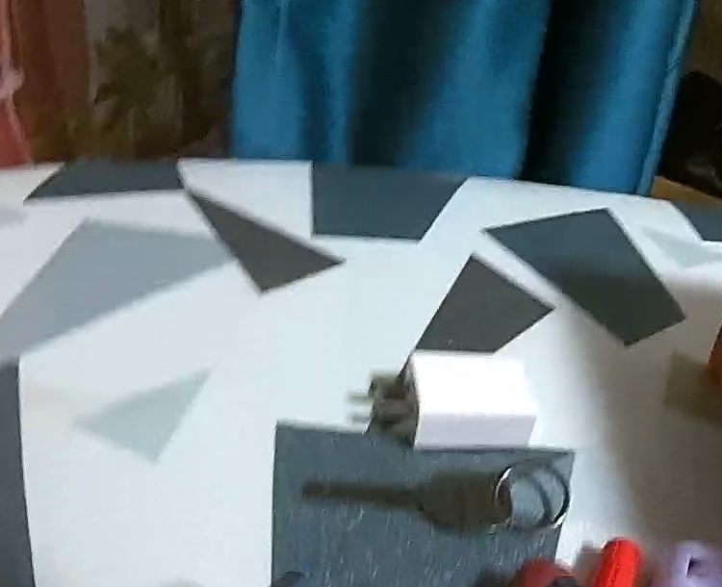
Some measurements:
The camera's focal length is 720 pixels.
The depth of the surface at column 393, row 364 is 31.1 centimeters.
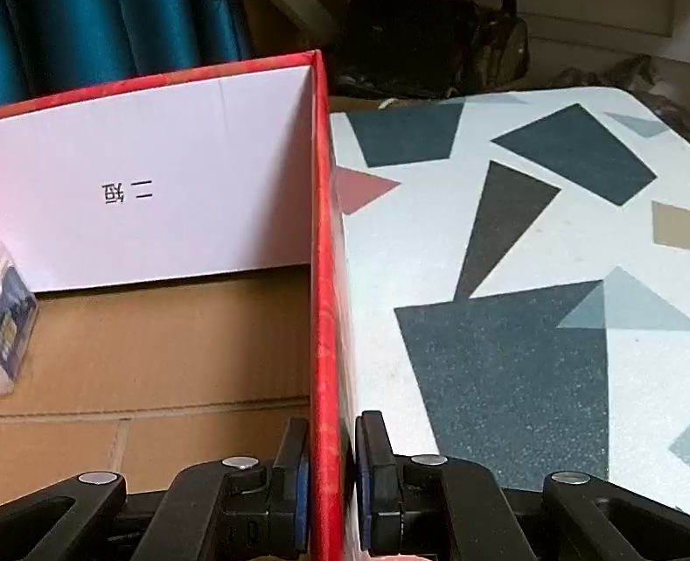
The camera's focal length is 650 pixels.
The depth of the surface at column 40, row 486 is 26.1 centimeters.
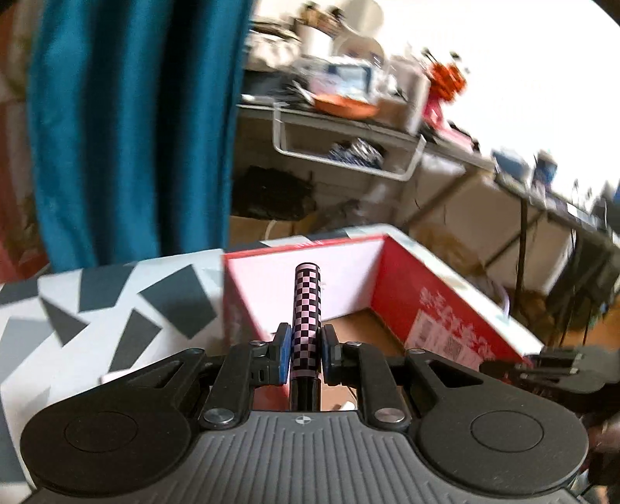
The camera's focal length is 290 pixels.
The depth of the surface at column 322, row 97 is 60.8 centimeters.
